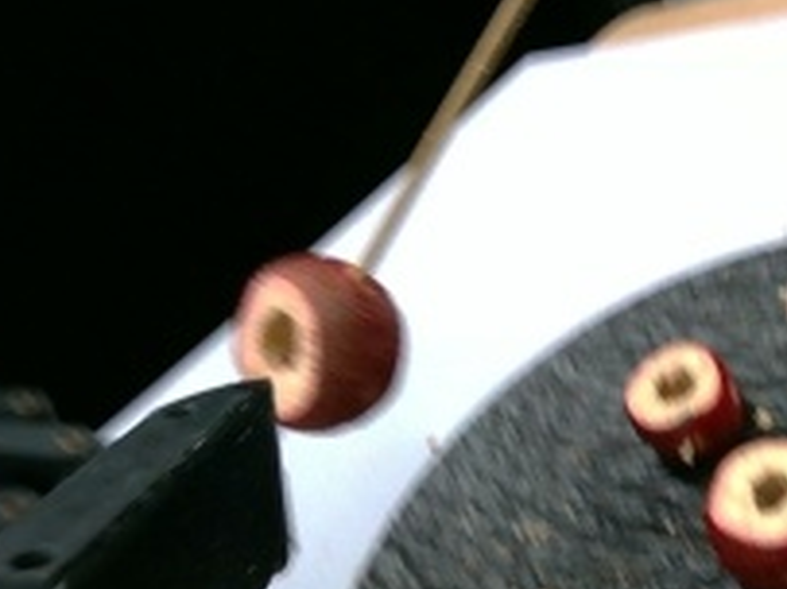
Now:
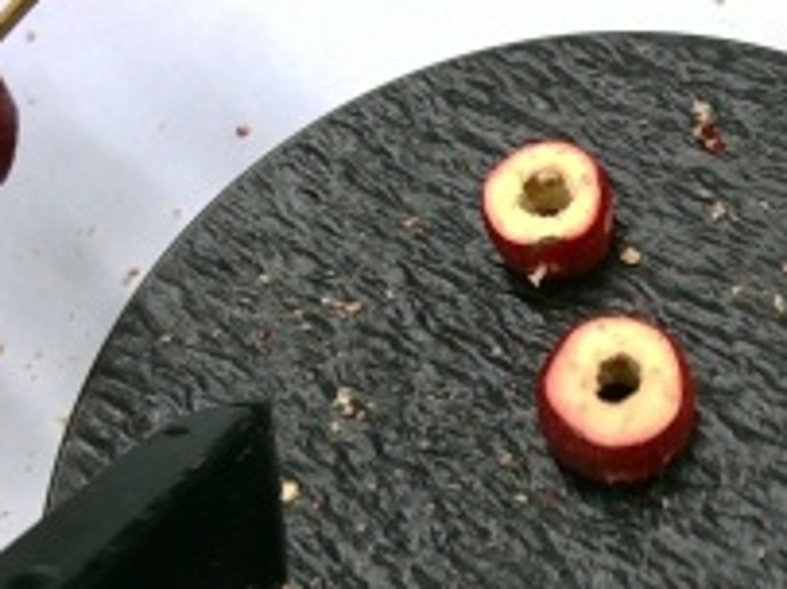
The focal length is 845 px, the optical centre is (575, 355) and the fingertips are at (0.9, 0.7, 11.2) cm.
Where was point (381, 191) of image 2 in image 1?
[547, 441]
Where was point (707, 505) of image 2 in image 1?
out of view
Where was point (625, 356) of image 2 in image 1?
[771, 471]
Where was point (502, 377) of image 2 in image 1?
[679, 546]
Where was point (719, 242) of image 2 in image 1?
out of view
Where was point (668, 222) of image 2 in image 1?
out of view
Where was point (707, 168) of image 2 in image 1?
out of view
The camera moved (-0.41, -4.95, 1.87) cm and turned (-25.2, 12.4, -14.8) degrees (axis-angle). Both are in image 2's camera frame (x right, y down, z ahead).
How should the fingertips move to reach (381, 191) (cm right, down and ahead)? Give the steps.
In image 1: (547, 441)
Lens distortion: small
Corrected for the turn = (547, 441) rotated by (25.2, -12.4, 14.8) degrees = (380, 20)
Shift in y = 20 - 191 = -171 px
Pixels from centre = 20 - 355 = -335 px
Depth = (focal length * move down - pixels from centre * move ahead) / shift = (845 * (-4.95) - (-335) * 1.87) / (-171) = (-4182.75 - (-626.45)) / (-171) = -3556.3 / (-171) = 20.8 cm
Right of the camera = (x - centre x) * depth / focal length = (381 - 575) * 20.8 / 845 = -4.8 cm
Down from the camera = (y - centre y) * depth / focal length = (191 - 355) * 20.8 / 845 = -4.0 cm
From the fingertips = (right, down, depth) - fingertips = (-4.8, -4.0, 20.8) - (0.9, 0.7, 11.2) = (-5.7, -4.7, 9.6) cm
Between the fingers? no
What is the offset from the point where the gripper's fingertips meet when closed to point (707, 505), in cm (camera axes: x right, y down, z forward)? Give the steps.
In image 1: out of view, so can't triangulate
Depth: about 16.2 cm
Right of the camera = (x - centre x) * depth / focal length = (707 - 575) * 16.2 / 845 = 2.5 cm
Down from the camera = (y - centre y) * depth / focal length = (505 - 355) * 16.2 / 845 = 2.9 cm
From the fingertips = (right, down, depth) - fingertips = (2.5, 2.9, 16.2) - (0.9, 0.7, 11.2) = (1.6, 2.2, 5.0) cm
Between the fingers? no
